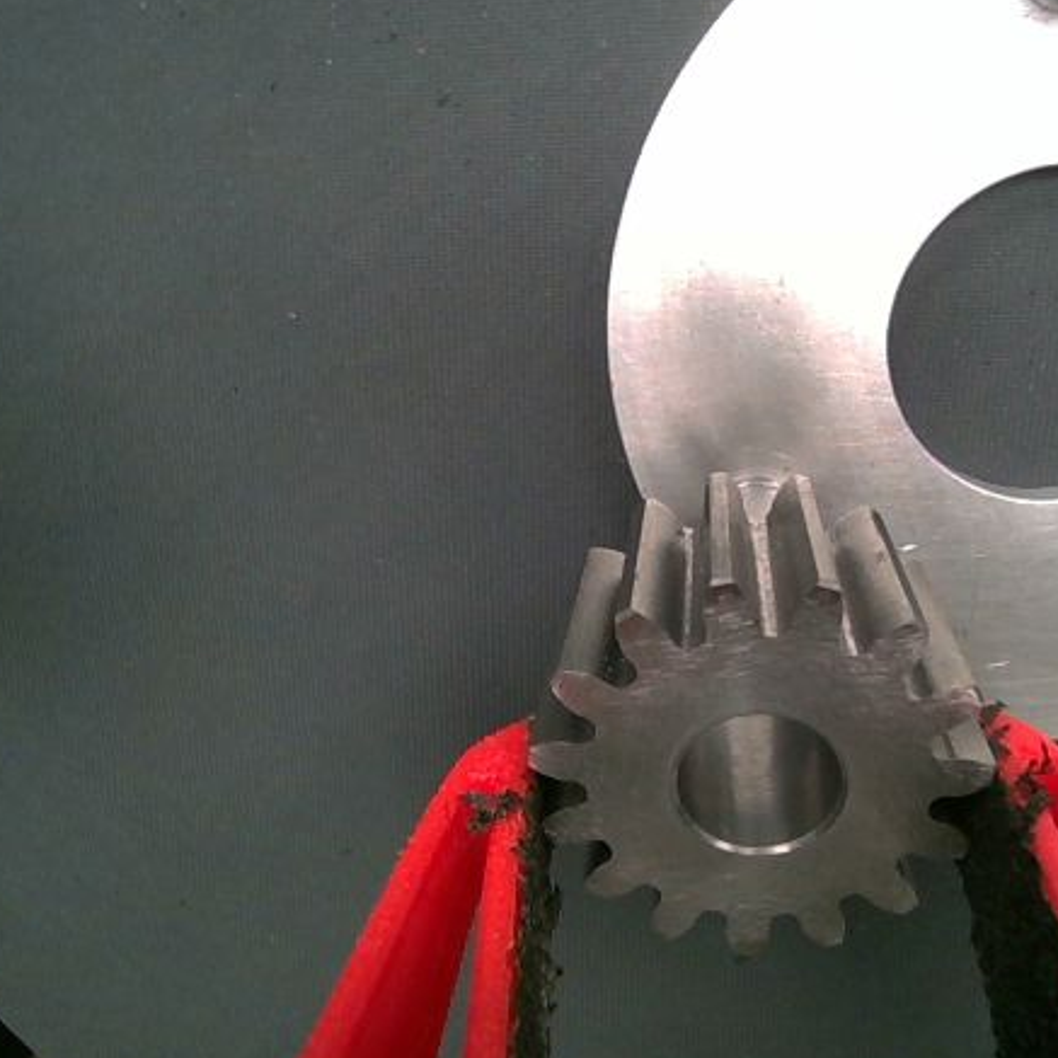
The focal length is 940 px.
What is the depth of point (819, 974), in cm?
18.5
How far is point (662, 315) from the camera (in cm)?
14.1
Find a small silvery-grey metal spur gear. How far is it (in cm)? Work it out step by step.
Pixel: (802, 759)
Edges: (644, 510), (844, 927)
Apparent size = √((844 − 644)² + (927 − 510)²) = 462 px
Real size ≈ 4.6 cm
Depth = focal length × real size ÷ apparent size = 940 × 4.6 ÷ 462 = 9.4 cm
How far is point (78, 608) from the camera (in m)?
0.17
